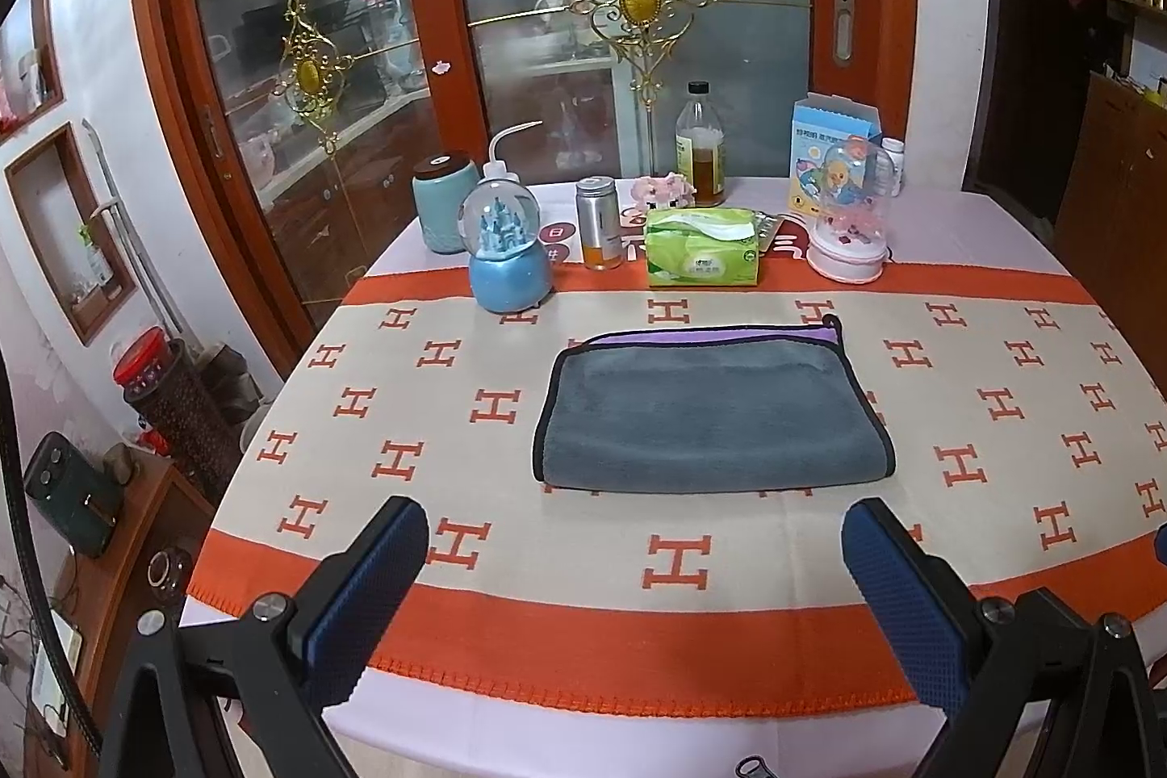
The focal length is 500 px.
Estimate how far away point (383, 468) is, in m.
0.43
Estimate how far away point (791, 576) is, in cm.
32.7
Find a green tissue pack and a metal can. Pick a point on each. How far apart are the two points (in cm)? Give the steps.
Green tissue pack: at (702, 247), depth ~ 56.1 cm
Metal can: at (599, 223), depth ~ 60.5 cm
Difference across the image ~ 12.9 cm
Depth difference = 60.5 - 56.1 = 4.4 cm
Distance = sqrt(difference across the image**2 + depth difference**2) = sqrt(12.9**2 + 4.4**2) = 13.6 cm
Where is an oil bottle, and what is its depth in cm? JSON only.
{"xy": [700, 142], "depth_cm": 69.4}
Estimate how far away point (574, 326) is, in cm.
56.0
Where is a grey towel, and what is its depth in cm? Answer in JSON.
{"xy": [710, 416], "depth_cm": 43.0}
